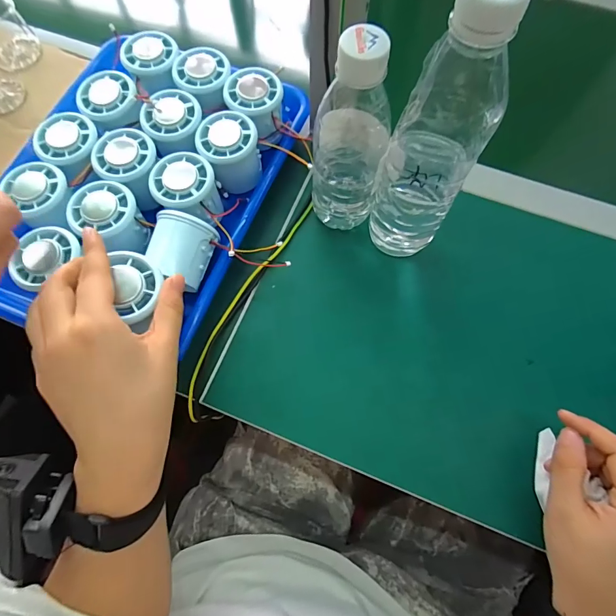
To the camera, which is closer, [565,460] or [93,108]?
[565,460]

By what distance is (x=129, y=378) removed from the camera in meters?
0.222

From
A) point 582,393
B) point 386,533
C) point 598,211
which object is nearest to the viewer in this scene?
point 582,393

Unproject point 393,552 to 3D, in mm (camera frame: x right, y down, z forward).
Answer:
(100, 285, 446)

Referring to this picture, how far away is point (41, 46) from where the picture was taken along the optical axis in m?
0.468

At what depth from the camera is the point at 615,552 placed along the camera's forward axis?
0.791 feet

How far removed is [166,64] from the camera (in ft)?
1.254

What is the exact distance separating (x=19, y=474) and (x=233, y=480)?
0.271 meters

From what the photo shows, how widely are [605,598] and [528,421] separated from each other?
122 millimetres

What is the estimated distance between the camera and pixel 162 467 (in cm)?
23.7

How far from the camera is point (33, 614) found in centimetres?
23.5

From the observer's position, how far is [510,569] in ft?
1.409

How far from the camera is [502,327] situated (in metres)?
0.383

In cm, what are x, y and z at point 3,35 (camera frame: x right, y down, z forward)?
(-37.8, -33.8, 47.6)

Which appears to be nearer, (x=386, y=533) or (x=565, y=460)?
(x=565, y=460)

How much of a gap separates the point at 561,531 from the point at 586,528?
0.018 m

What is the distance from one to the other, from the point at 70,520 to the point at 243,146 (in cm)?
31.1

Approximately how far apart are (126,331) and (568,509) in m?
0.313

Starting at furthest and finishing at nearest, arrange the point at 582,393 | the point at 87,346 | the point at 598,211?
1. the point at 598,211
2. the point at 582,393
3. the point at 87,346

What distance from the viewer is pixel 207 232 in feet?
1.099

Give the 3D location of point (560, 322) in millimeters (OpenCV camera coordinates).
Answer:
(246, 14, 374)

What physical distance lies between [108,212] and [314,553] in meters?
0.395

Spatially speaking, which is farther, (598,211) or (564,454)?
(598,211)
